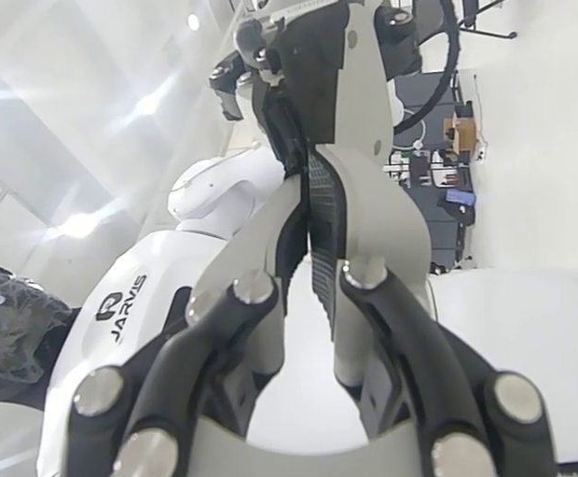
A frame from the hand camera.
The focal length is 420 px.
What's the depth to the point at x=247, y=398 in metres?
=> 0.09 m.
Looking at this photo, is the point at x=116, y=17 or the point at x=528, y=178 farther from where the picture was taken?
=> The point at x=116, y=17.
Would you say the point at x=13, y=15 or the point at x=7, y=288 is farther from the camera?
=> The point at x=13, y=15.
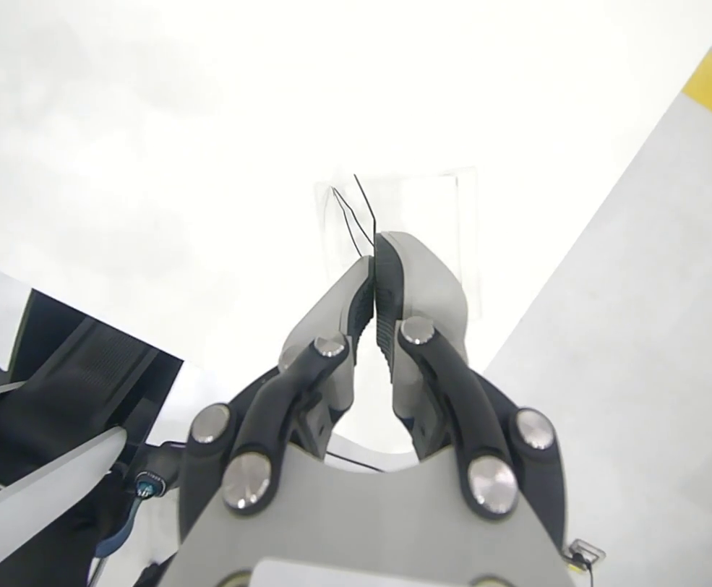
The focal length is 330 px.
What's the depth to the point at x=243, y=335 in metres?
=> 0.26 m.
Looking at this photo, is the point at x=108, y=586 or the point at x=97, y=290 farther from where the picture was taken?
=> The point at x=108, y=586.
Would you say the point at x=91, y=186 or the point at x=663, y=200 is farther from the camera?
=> The point at x=663, y=200.
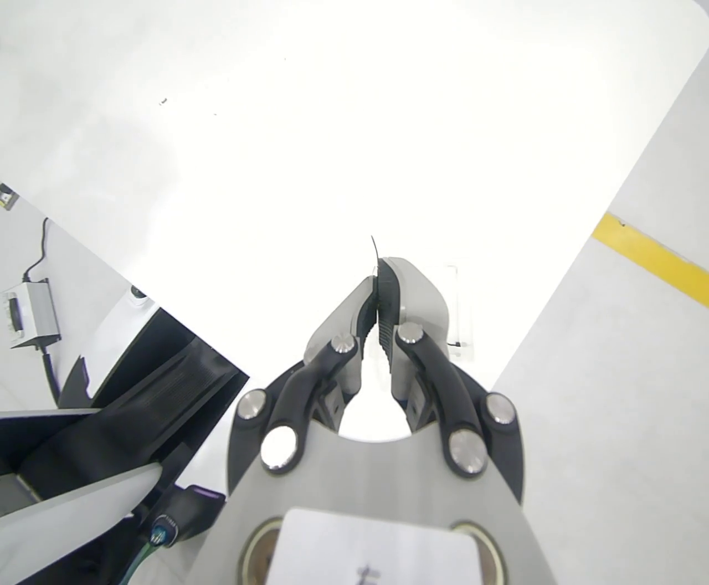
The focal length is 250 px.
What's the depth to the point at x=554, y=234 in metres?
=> 0.25 m.
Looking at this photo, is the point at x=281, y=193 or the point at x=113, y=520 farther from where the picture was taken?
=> The point at x=113, y=520.
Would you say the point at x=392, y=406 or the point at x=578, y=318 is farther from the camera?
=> The point at x=578, y=318.
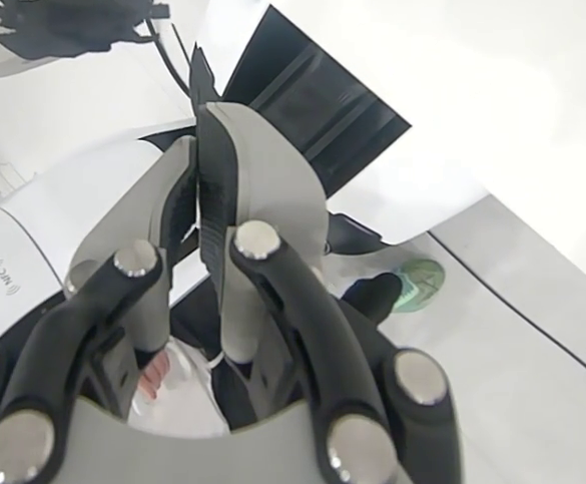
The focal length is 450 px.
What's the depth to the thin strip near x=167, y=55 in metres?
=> 1.49 m.
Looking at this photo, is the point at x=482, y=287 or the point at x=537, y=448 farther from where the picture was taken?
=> The point at x=537, y=448.
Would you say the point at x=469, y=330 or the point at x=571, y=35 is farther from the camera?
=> The point at x=469, y=330.
